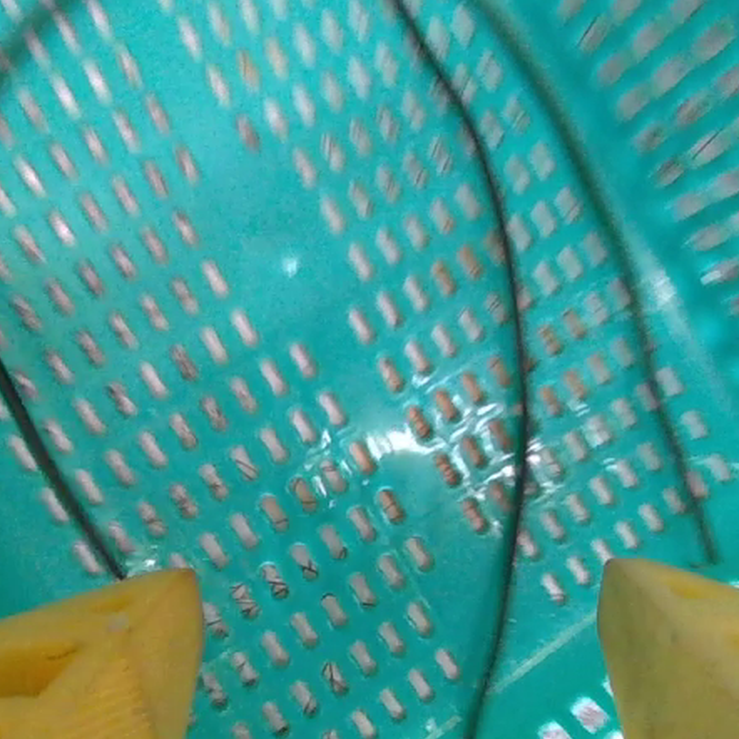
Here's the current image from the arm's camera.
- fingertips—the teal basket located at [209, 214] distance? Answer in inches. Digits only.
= 4.7
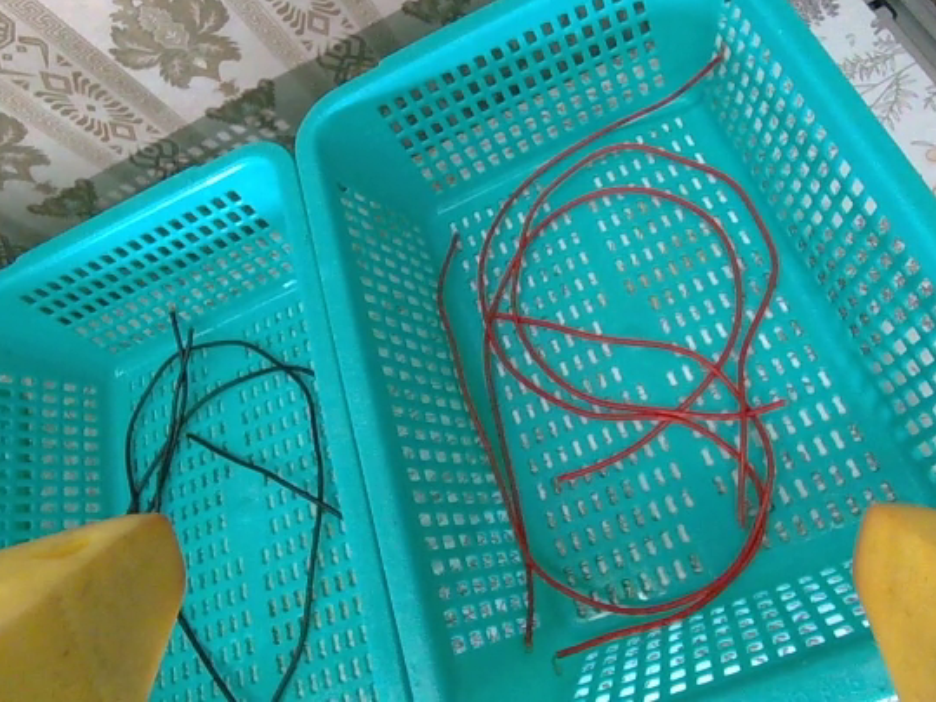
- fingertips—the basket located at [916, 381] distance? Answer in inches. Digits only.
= 10.8
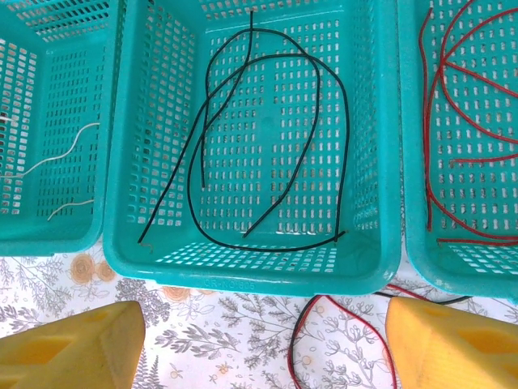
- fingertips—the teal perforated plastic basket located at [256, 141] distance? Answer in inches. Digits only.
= 12.0
